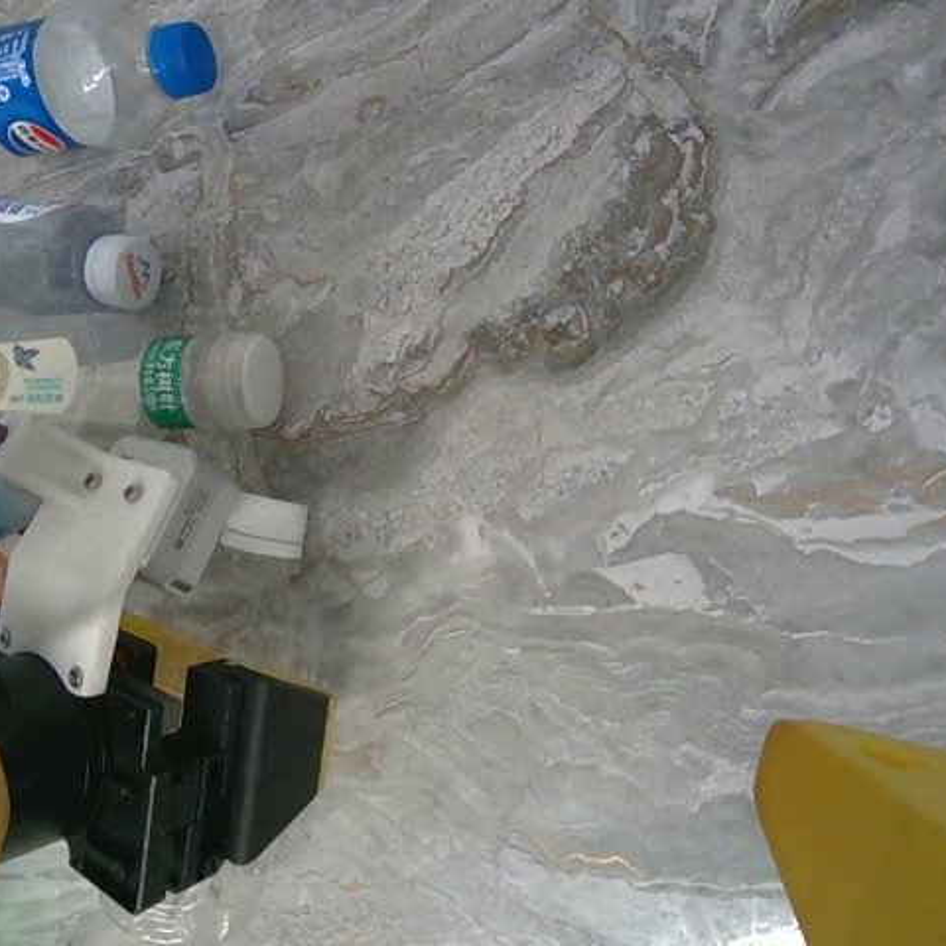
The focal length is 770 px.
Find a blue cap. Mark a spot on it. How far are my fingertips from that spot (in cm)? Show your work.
Where the fingertips would meet: pixel (381, 765), depth: about 9.3 cm
Blue cap: pixel (180, 48), depth: about 33.9 cm
Forward = object depth - fingertip depth = 33.9 - 9.3 = 24.6 cm
Right of the fingertips: about -8.7 cm
Down from the fingertips: about -22.5 cm
Straight-line distance = sqrt(forward^2 + right^2 + down^2) = sqrt(24.6^2 + (-8.7)^2 + (-22.5)^2) = 34.5 cm
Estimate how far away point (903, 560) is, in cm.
24.2
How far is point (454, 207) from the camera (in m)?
0.318
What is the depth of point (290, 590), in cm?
32.8
